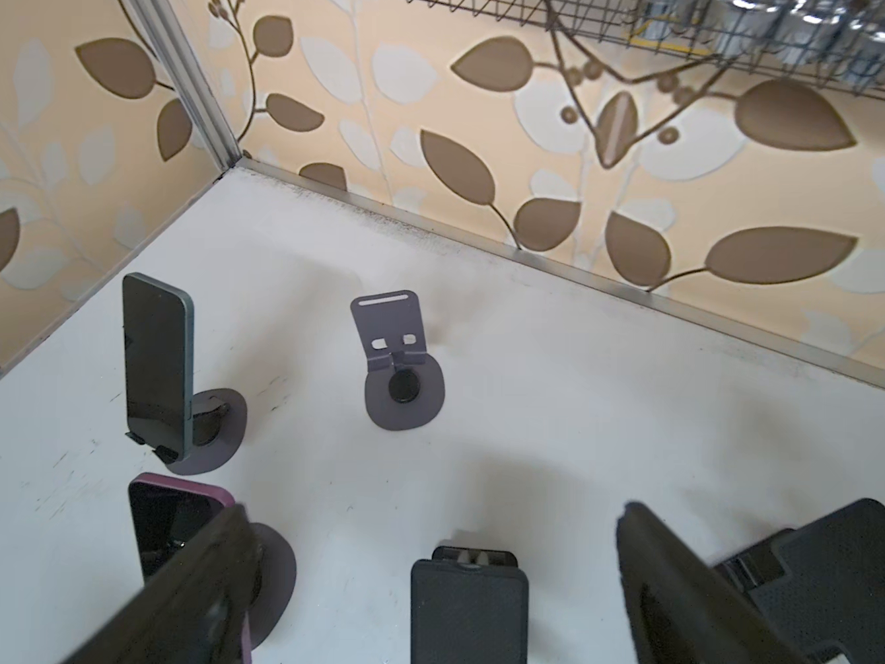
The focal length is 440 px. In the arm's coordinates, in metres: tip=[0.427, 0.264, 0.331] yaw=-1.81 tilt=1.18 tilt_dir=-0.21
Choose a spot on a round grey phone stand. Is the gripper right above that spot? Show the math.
Round grey phone stand: pixel (276, 567)
Where the gripper would land: (458, 626)
Offset right in the picture ≈ -0.154 m
Offset up in the picture ≈ 0.047 m
Picture right, in the arm's axes = (cos(yaw), sin(yaw)) = (cos(-1.81), sin(-1.81)) = (-0.237, -0.972)
Picture up, in the arm's axes = (-sin(yaw), cos(yaw)) = (0.972, -0.237)
Move = offset right × picture right + offset up × picture up = -0.154 × (-0.237, -0.972) + 0.047 × (0.972, -0.237) = (0.082, 0.139) m
Goal = tip + move = (0.427, 0.264) + (0.082, 0.139) = (0.509, 0.403) m
Length of the move = √(0.082² + 0.139²) = 0.161 m
Lined up (within 0.02 m)? 0.161 ≥ 0.02, so no
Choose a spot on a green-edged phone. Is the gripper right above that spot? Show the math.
Green-edged phone: pixel (157, 369)
Where the gripper would land: (458, 626)
Offset right in the picture ≈ -0.242 m
Offset up in the picture ≈ 0.161 m
Picture right, in the arm's axes = (cos(yaw), sin(yaw)) = (cos(-1.81), sin(-1.81)) = (-0.237, -0.972)
Picture up, in the arm's axes = (-sin(yaw), cos(yaw)) = (0.972, -0.237)
Move = offset right × picture right + offset up × picture up = -0.242 × (-0.237, -0.972) + 0.161 × (0.972, -0.237) = (0.214, 0.197) m
Goal = tip + move = (0.427, 0.264) + (0.214, 0.197) = (0.641, 0.461) m
Length of the move = √(0.214² + 0.197²) = 0.291 m
Lined up (within 0.02 m)? 0.291 ≥ 0.02, so no
